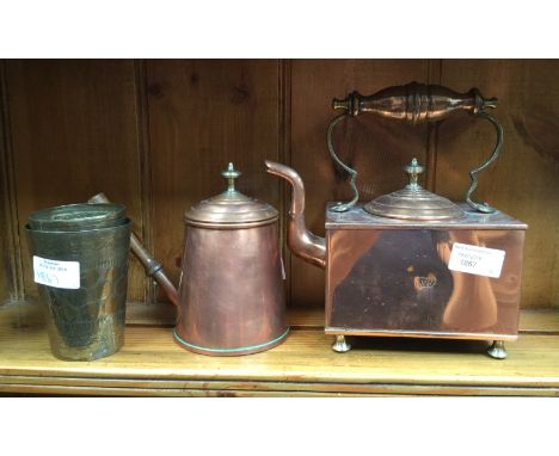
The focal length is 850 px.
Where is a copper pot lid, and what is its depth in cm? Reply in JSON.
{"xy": [413, 201], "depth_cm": 89.7}
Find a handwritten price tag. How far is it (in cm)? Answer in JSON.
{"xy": [475, 260], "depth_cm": 86.7}
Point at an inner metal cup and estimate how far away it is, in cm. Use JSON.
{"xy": [96, 293], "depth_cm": 87.9}
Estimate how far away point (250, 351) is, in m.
0.91
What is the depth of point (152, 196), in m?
1.05
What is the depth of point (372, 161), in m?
1.02
